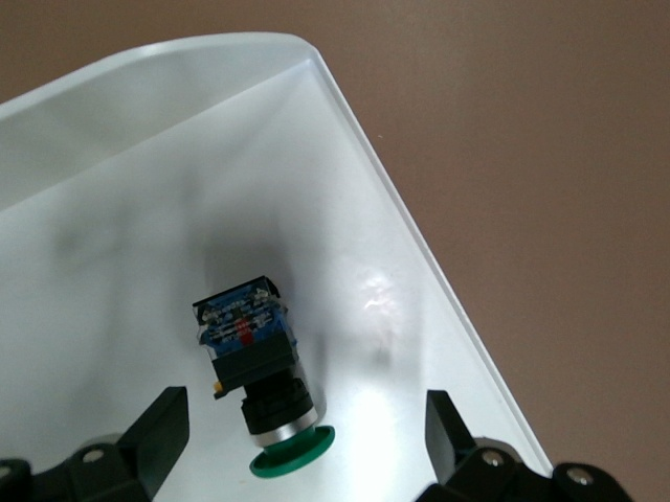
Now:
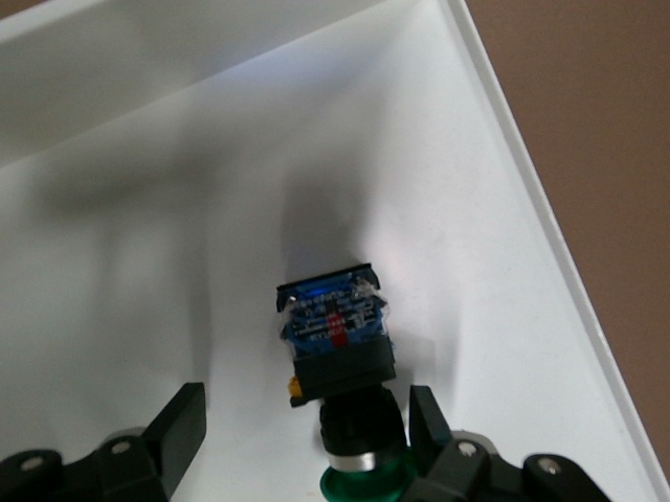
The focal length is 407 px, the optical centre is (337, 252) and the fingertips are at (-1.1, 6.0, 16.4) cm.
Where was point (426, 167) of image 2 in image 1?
[316, 198]
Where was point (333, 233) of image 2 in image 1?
[246, 255]
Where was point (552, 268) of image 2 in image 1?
[423, 269]
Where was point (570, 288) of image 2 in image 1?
[440, 284]
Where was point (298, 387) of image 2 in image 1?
[218, 382]
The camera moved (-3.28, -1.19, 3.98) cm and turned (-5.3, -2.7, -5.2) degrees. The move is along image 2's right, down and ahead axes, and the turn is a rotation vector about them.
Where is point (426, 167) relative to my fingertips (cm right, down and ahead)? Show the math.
Same point in image 1: (316, 198)
Lens distortion: small
Corrected for the turn = (316, 198) rotated by (5.3, 2.7, 5.2) degrees = (342, 158)
Disparity in x = 342 - 426 = -84 px
Pixels from centre = 342 - 337 = 5 px
Depth = (focal length · move right - pixels from centre · move ahead) / disparity = (407 · (-3.28) - 5 · 3.98) / (-84) = (-1334.96 - 19.9) / (-84) = -1354.86 / (-84) = 16.1 cm
Right of the camera = (x - centre x) · depth / focal length = (426 - 337) · 16.1 / 407 = 3.5 cm
Down from the camera = (y - centre y) · depth / focal length = (167 - 252) · 16.1 / 407 = -3.4 cm
Offset = (right, down, depth) - fingertips = (3.5, -3.4, 16.1) - (-1.1, 6.0, 16.4) = (4.6, -9.4, -0.3) cm
If I closed now, would that point be between the fingertips? no
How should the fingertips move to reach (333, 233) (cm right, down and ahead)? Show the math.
Same point in image 1: (246, 255)
Lens distortion: small
Corrected for the turn = (246, 255) rotated by (5.3, 2.7, 5.2) degrees = (267, 210)
Disparity in x = 267 - 333 = -66 px
Pixels from centre = 267 - 337 = -70 px
Depth = (focal length · move right - pixels from centre · move ahead) / disparity = (407 · (-3.28) - (-70) · 3.98) / (-66) = (-1334.96 - (-278.6)) / (-66) = -1056.36 / (-66) = 16.0 cm
Right of the camera = (x - centre x) · depth / focal length = (333 - 337) · 16.0 / 407 = -0.2 cm
Down from the camera = (y - centre y) · depth / focal length = (233 - 252) · 16.0 / 407 = -0.7 cm
Offset = (right, down, depth) - fingertips = (-0.2, -0.7, 16.0) - (-1.1, 6.0, 16.4) = (0.9, -6.7, -0.4) cm
If I closed now, would that point be between the fingertips? no
